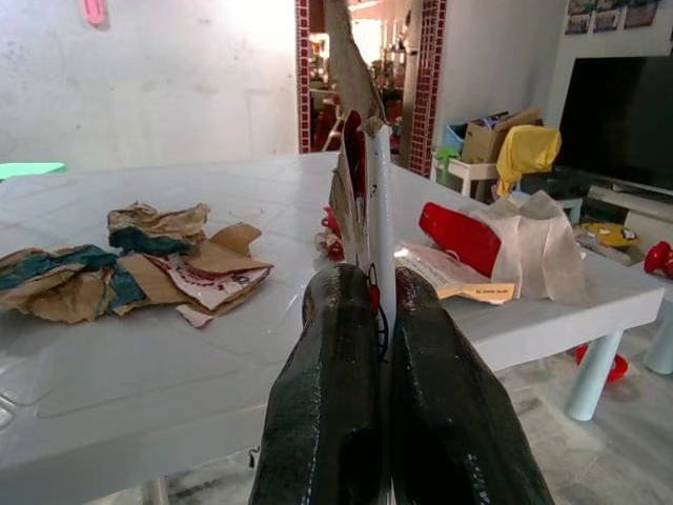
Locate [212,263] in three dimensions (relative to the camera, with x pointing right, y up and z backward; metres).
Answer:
(-0.130, -0.011, -0.440)

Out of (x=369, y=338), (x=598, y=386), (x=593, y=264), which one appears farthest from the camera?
(x=598, y=386)

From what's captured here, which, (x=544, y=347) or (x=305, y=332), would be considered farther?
(x=544, y=347)

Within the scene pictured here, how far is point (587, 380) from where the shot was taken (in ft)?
3.672

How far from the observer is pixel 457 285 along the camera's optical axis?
394 mm

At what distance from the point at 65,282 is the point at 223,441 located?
9.23 inches

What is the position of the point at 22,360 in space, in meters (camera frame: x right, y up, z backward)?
(-0.236, -0.080, -0.319)

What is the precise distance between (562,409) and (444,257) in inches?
39.49

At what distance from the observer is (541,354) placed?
14.88 inches

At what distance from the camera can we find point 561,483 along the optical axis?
1.006m

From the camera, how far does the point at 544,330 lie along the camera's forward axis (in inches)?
14.51

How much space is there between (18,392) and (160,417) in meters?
0.107

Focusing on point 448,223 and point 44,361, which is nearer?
point 44,361

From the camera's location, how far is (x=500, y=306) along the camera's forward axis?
0.390 m

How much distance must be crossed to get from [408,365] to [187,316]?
34.1 centimetres

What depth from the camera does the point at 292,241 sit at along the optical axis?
0.536 m

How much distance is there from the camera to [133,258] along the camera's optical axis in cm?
41.6

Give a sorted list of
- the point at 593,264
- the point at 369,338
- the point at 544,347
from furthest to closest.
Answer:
the point at 593,264, the point at 544,347, the point at 369,338

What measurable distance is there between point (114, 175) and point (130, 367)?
2.285ft

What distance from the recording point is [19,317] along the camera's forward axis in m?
0.373

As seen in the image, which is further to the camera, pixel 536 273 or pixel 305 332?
pixel 536 273

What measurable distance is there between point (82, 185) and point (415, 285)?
0.929 m

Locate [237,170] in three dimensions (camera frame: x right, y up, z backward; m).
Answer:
(-0.216, 0.172, -0.903)
